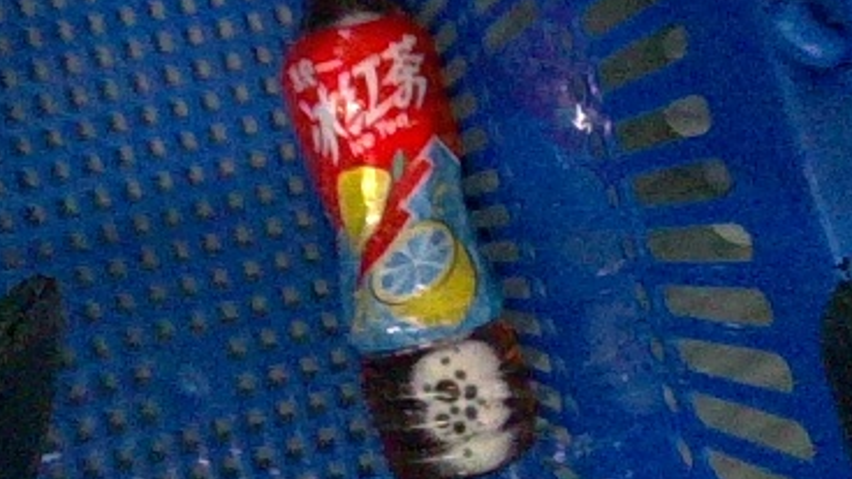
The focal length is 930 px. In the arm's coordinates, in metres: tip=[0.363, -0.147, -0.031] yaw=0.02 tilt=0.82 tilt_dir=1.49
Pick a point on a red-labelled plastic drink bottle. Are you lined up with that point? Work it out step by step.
Red-labelled plastic drink bottle: pixel (445, 382)
Where the gripper would land if it went straight down: (293, 360)
Offset right in the image ≈ 0.053 m
Offset up in the image ≈ -0.008 m
Image right, in the arm's axes = (cos(yaw), sin(yaw)) = (cos(0.02), sin(0.02)) = (1.000, 0.020)
Image up, in the arm's axes = (-sin(yaw), cos(yaw)) = (-0.020, 1.000)
Move = offset right · image right + offset up · image up = 0.053 · (1.000, 0.020) + (-0.008) · (-0.020, 1.000) = (0.053, -0.007) m
Goal = tip + move = (0.363, -0.147) + (0.053, -0.007) = (0.416, -0.154) m
Distance to move = √(0.053² + (-0.007)²) = 0.053 m
Lined up (within 0.02 m)? 0.053 ≥ 0.02, so no
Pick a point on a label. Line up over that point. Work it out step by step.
Label: pixel (364, 84)
Where the gripper would land if it went straight down: (293, 360)
Offset right in the image ≈ 0.020 m
Offset up in the image ≈ 0.100 m
Image right, in the arm's axes = (cos(yaw), sin(yaw)) = (cos(0.02), sin(0.02)) = (1.000, 0.020)
Image up, in the arm's axes = (-sin(yaw), cos(yaw)) = (-0.020, 1.000)
Move = offset right · image right + offset up · image up = 0.020 · (1.000, 0.020) + 0.100 · (-0.020, 1.000) = (0.018, 0.100) m
Goal = tip + move = (0.363, -0.147) + (0.018, 0.100) = (0.381, -0.047) m
Distance to move = √(0.018² + 0.100²) = 0.102 m
Lined up before the move (within 0.02 m)? 0.102 ≥ 0.02, so no
